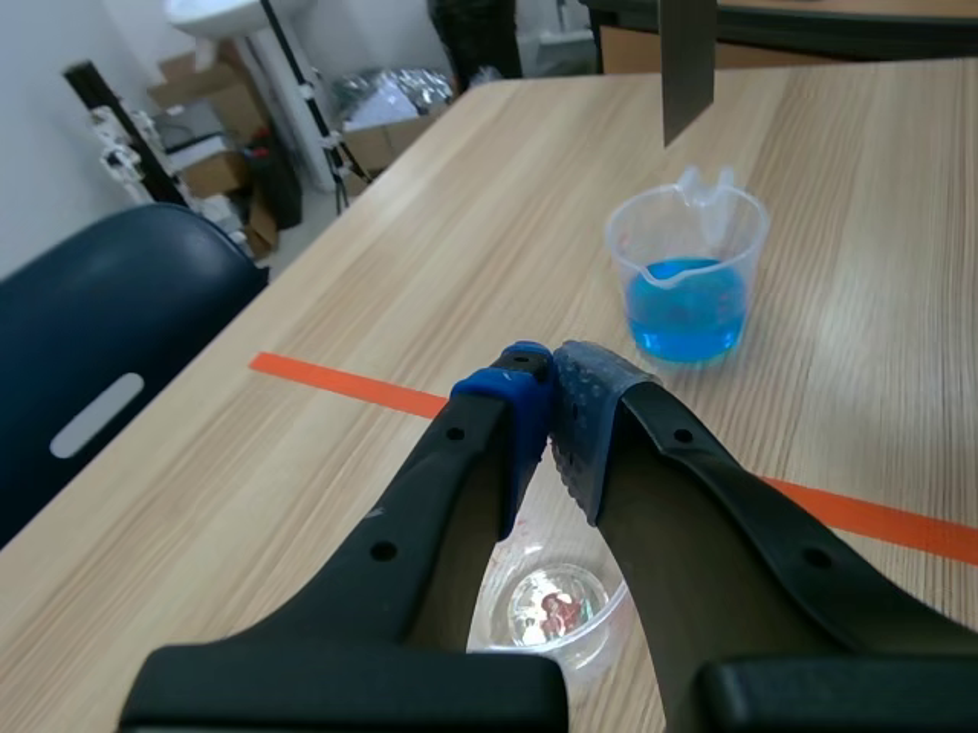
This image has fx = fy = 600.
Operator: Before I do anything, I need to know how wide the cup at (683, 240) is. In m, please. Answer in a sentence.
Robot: A gripper closing on the cup at (683, 240) needs an opening of about 0.082 m.
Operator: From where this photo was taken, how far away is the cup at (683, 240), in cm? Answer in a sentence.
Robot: From where the picture was taken, the cup at (683, 240) is about 40.7 cm away.
